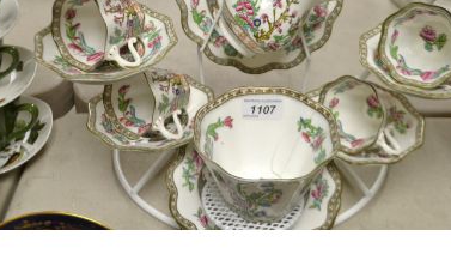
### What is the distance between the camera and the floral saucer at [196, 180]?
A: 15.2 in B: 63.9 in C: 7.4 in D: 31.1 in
D

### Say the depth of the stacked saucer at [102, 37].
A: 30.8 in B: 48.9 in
A

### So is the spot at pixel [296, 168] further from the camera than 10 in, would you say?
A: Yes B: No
A

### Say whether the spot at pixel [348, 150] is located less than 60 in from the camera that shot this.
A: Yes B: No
A

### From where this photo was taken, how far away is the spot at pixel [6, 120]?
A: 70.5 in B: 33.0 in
B

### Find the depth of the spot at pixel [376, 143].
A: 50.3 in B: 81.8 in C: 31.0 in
C

